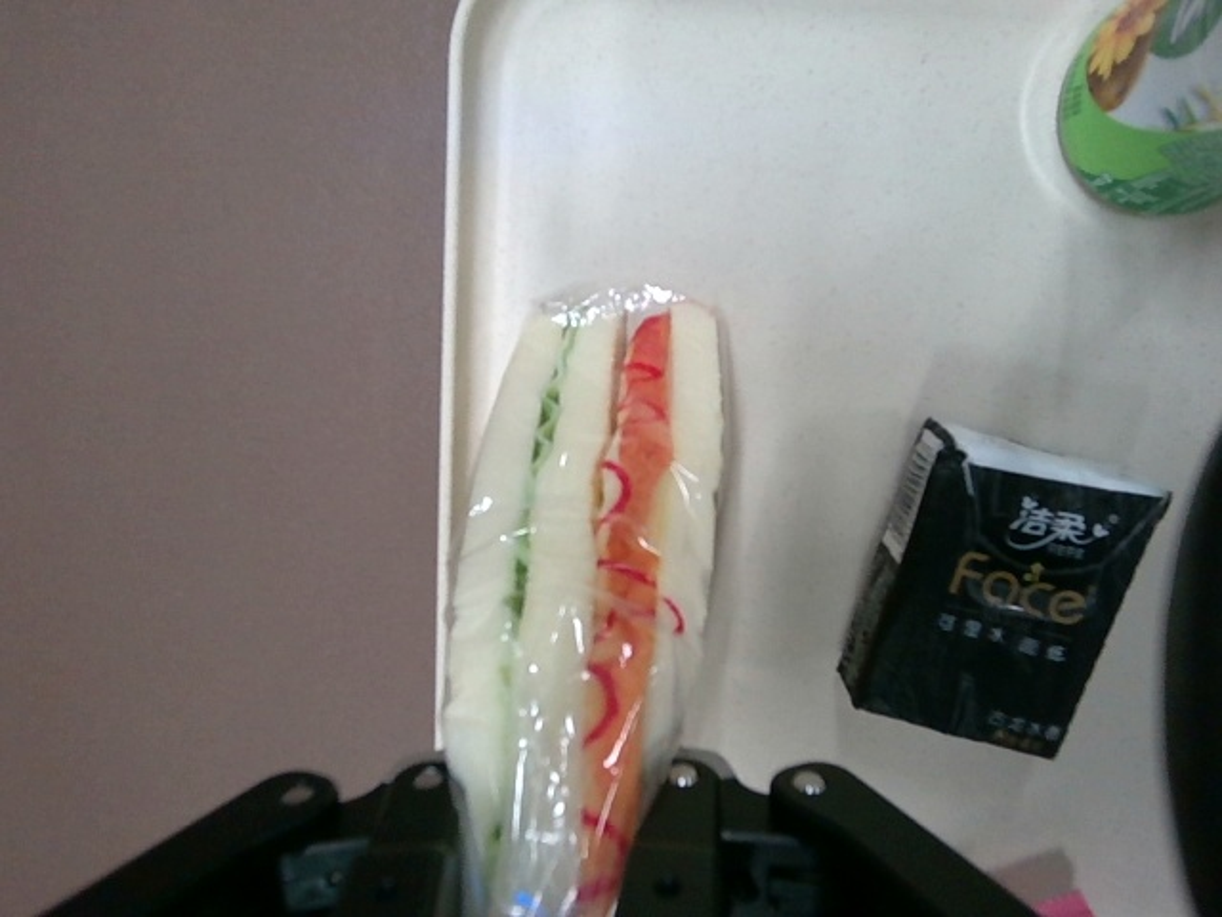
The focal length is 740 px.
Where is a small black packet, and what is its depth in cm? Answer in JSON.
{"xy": [1012, 545], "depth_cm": 16.6}
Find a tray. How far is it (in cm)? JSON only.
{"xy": [837, 170], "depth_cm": 18.1}
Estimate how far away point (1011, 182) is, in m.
0.178
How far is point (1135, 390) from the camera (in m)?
0.185
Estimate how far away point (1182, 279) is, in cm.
17.9
